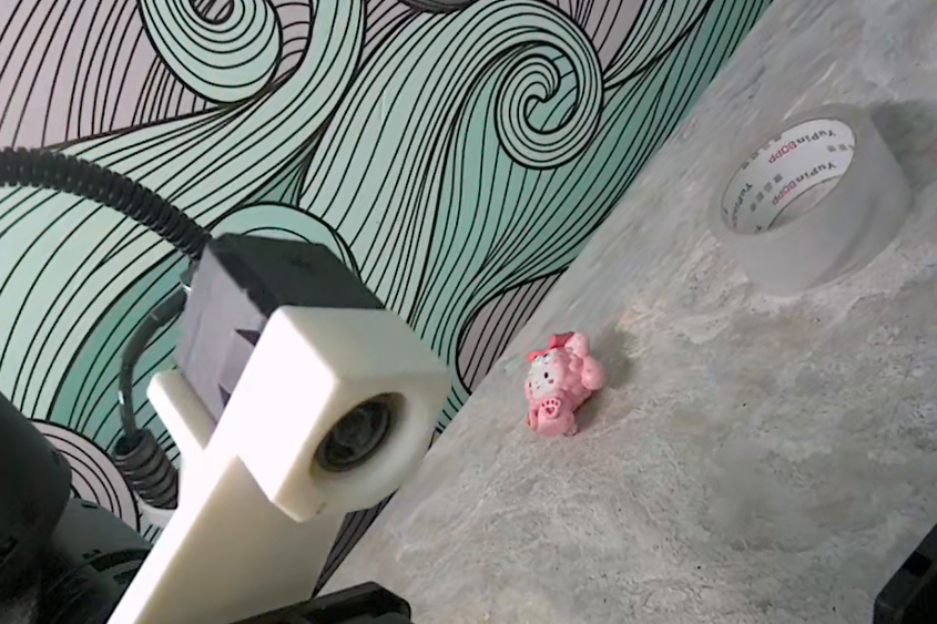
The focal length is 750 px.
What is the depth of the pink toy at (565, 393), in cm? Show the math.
True size ~ 6.7 cm
Endpoints: (565, 334), (565, 435)
Apparent size = 435 - 334 = 101 px
Depth = focal length * true size / apparent size = 750 * 6.7 / 101 = 49.8 cm
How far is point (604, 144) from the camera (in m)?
0.69
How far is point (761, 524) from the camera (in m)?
0.38
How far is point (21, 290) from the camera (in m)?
0.59
